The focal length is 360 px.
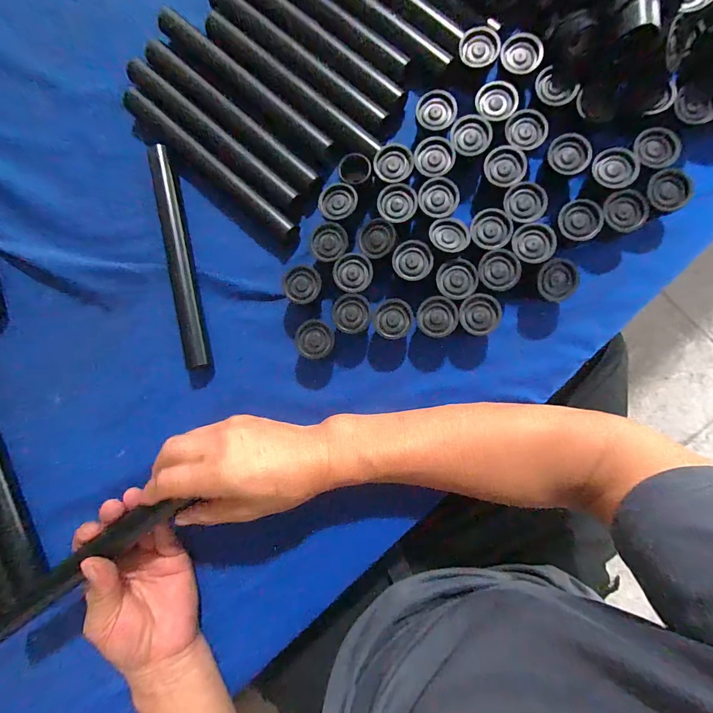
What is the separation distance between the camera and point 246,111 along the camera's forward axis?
350 mm

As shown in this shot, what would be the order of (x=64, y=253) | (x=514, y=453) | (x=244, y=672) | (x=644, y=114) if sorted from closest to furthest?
(x=514, y=453) < (x=644, y=114) < (x=244, y=672) < (x=64, y=253)

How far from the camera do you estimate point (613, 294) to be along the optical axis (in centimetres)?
33.2

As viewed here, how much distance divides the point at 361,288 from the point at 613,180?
0.230 m

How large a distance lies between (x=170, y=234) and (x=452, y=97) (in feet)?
0.947

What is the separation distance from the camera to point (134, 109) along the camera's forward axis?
362mm

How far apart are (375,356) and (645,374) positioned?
3.083ft

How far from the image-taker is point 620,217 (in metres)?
0.303

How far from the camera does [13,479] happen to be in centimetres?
36.2

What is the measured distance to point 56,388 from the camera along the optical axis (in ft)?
1.242

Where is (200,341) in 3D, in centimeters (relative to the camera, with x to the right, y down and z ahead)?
(-15.0, -1.4, 34.9)

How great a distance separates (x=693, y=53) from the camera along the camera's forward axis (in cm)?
29.3

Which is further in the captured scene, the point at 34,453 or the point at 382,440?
the point at 34,453

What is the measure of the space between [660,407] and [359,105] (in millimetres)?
1051

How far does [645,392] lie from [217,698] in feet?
3.572

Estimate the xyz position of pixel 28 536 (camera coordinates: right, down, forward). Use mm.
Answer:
(-320, 176, 354)

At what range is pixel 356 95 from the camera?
1.105 feet

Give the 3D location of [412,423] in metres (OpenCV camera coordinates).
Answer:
(0.046, 0.056, 0.300)

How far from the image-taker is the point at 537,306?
33.3 cm

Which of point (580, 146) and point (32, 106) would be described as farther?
point (32, 106)

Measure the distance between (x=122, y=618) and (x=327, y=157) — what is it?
17.07 inches

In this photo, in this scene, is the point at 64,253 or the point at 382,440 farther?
the point at 64,253

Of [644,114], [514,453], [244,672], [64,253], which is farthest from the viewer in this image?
[64,253]
